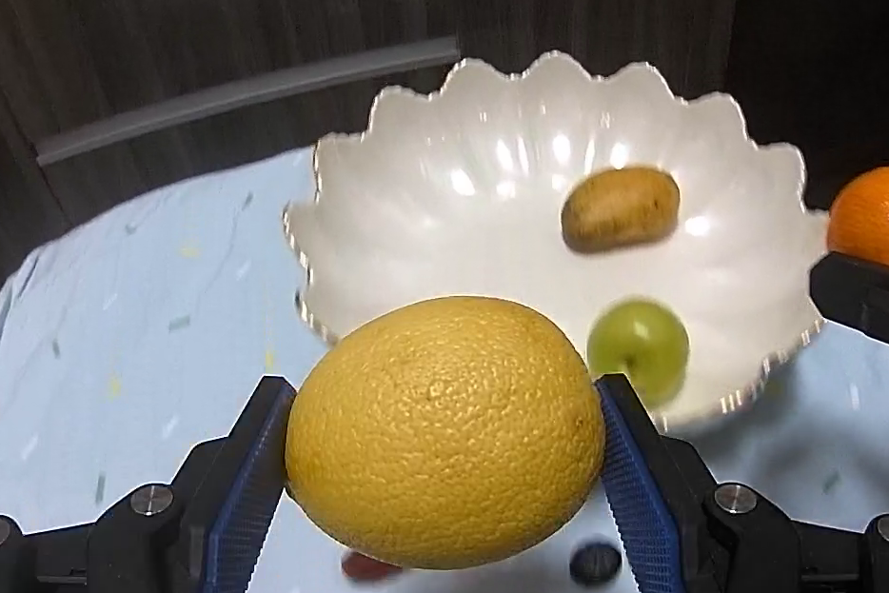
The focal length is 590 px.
**Question:** If a second camera were placed far out along the first camera's view direction, facing back at it, which object would it see as closer, the brown oval fruit @ [615, 209] or the lemon @ [445, 437]?
**Answer:** The brown oval fruit

**Question:** If this photo were printed across a two-page spread, which page would the brown oval fruit @ [615, 209] be on, right or left?
**Answer:** Right

**Question:** Excluding the object nearer the left edge of the view, which one remains, the brown oval fruit @ [615, 209] or the lemon @ [445, 437]?
**Answer:** The brown oval fruit

**Question:** Ranking the objects by how close they appear to the image's bottom edge, closest first, does the brown oval fruit @ [615, 209] rank above the lemon @ [445, 437]?
**Answer:** No

**Question:** If the two objects were slid sideways until they lined up along the camera's line of sight, which would block the other from view, the lemon @ [445, 437] or the brown oval fruit @ [615, 209]?
**Answer:** The lemon

